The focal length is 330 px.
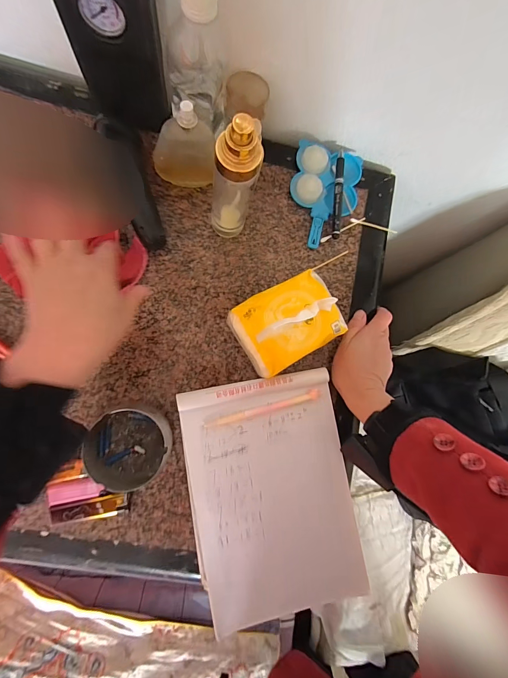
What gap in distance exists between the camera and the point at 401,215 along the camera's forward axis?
58.5 centimetres

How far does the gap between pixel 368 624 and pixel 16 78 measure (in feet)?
3.63

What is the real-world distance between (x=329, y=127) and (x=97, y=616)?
0.86m

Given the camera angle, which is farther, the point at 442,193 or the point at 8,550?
the point at 442,193

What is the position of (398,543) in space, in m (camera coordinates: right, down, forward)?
(0.338, 0.479, 0.763)

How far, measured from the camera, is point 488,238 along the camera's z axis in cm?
58.3

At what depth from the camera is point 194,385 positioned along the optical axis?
15.81 inches

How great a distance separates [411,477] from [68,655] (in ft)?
2.04

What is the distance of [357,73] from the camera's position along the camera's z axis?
0.39m

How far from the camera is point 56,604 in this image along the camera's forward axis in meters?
0.56

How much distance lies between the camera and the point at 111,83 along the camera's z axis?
1.145ft

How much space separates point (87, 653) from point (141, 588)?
111 mm

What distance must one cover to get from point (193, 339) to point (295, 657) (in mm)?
527

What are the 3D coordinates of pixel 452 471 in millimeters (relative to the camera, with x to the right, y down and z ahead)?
(170, 113, 279)

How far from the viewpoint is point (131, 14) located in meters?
0.29

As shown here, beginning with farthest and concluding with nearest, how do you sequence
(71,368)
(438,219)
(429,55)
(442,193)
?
1. (438,219)
2. (442,193)
3. (429,55)
4. (71,368)

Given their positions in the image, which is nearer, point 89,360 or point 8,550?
point 89,360

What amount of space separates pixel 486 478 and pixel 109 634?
2.128 feet

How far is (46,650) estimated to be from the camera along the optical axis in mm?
519

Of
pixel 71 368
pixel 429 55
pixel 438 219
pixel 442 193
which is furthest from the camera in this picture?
pixel 438 219

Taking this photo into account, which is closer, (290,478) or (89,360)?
(89,360)

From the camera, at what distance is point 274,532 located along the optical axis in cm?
38.8

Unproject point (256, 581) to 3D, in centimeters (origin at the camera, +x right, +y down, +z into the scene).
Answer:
(0.3, 28.4, 38.2)
